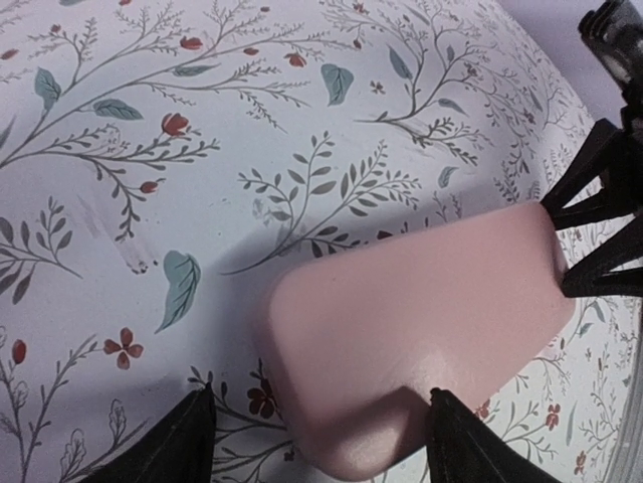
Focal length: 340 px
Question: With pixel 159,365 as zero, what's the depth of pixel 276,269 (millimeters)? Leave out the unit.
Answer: 27

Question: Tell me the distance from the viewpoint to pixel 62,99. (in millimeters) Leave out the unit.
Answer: 110

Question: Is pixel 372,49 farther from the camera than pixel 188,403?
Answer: yes

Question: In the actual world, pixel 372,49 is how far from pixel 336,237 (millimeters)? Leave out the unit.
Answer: 137

